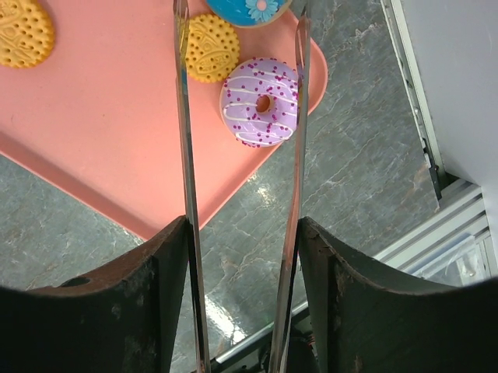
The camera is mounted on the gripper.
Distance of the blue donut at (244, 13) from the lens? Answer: 20 centimetres.
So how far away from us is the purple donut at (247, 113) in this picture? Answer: 23 centimetres.
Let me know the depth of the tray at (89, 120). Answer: 23 centimetres.
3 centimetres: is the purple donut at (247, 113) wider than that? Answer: Yep.
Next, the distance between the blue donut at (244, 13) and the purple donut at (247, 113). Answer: 7 centimetres.
